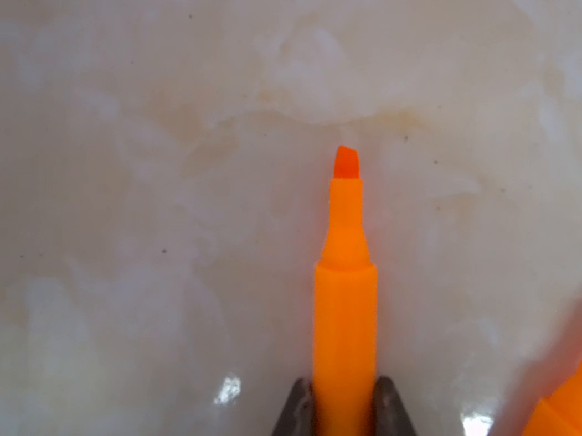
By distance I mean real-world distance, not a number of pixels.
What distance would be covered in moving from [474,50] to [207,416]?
112 mm

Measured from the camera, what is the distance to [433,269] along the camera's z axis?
9.2 cm

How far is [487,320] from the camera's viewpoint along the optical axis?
9.1cm

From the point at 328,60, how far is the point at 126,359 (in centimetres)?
9.0

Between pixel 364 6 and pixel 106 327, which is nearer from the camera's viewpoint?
pixel 364 6

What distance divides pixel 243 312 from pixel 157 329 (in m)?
0.023

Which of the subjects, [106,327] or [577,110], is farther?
[106,327]

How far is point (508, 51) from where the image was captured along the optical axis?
0.272ft

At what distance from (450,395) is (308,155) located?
69mm

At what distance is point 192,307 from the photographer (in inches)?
4.10

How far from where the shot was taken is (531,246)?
87 mm

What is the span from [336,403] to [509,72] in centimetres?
8.4

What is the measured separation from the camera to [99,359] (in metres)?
0.110

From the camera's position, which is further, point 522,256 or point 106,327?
point 106,327

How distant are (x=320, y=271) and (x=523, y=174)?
0.055m

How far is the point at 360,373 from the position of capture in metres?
0.086

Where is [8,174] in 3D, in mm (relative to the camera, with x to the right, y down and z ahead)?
(-73, -11, 109)

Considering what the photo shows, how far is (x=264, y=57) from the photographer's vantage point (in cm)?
9.4

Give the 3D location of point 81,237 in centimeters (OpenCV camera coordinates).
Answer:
(-5.4, 0.4, 10.7)

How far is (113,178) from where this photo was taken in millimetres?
104

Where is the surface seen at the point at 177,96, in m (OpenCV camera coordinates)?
(-0.028, -0.029, 0.098)
